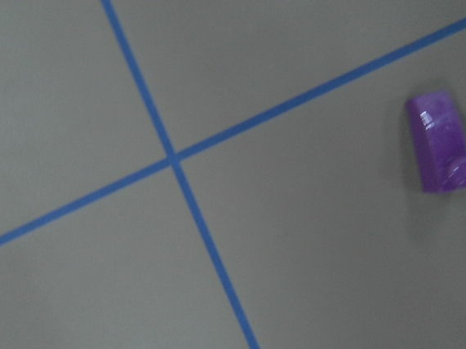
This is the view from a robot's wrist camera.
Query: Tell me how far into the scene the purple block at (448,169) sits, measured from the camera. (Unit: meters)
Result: Maybe 0.350 meters.
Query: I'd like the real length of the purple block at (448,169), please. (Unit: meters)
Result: Somewhere around 0.094 meters.
